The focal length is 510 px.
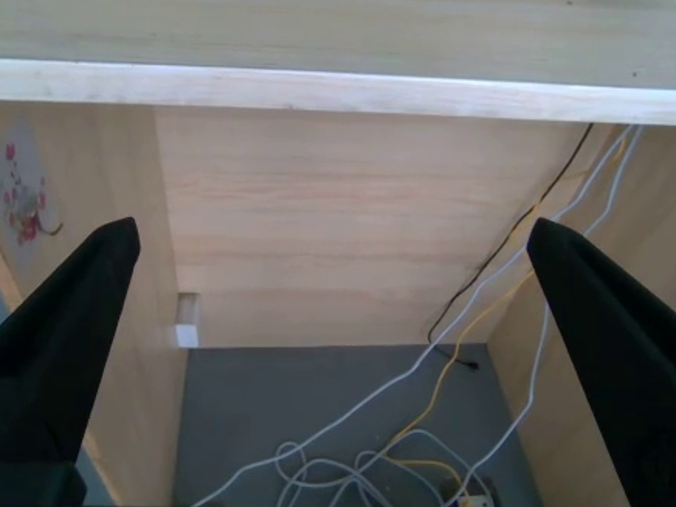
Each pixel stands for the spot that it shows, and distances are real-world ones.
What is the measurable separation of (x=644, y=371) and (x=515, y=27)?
250 millimetres

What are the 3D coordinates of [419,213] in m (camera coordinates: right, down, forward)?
(0.145, -0.072, 0.951)

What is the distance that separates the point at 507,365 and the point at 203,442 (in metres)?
0.692

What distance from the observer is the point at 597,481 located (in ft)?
3.056

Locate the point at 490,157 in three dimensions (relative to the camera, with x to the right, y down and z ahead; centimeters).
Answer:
(25.1, -15.9, 87.6)

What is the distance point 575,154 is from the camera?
883mm

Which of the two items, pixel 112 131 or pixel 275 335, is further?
pixel 275 335

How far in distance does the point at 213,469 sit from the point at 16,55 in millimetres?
939

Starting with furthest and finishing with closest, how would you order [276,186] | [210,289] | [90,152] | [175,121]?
[210,289], [276,186], [175,121], [90,152]

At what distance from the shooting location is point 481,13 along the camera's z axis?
0.298m

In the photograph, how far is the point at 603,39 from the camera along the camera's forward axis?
291 millimetres

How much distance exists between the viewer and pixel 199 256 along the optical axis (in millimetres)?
947

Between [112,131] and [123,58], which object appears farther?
[112,131]

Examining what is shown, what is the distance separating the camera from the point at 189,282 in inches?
39.11

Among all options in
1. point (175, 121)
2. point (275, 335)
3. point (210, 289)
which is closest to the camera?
point (175, 121)

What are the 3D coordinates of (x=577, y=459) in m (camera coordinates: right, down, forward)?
(0.439, 0.381, 0.978)

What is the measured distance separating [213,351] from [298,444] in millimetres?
278

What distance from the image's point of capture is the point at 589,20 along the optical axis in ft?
1.013

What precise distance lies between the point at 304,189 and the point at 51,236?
53.9cm

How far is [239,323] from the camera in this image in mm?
1112

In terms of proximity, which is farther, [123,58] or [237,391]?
[237,391]

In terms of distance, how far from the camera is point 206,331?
111.6 cm

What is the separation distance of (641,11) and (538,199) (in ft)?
2.141
